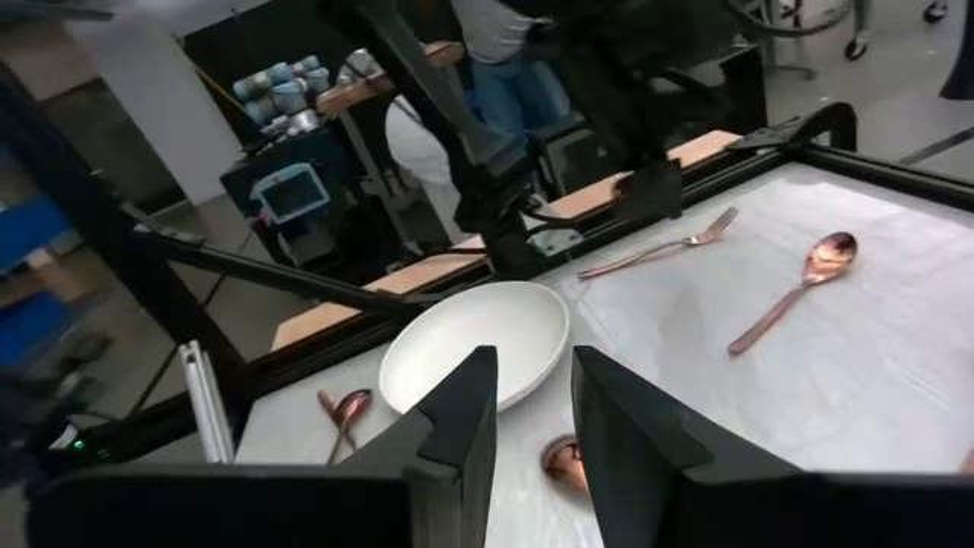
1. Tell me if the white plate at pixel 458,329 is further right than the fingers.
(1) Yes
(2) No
(2) No
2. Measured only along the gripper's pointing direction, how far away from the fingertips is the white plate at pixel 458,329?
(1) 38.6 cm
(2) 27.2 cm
(1) 38.6 cm
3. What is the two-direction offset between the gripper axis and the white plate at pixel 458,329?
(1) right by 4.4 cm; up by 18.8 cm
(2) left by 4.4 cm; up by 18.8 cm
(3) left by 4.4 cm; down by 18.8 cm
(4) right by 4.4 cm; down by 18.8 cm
(3) left by 4.4 cm; down by 18.8 cm
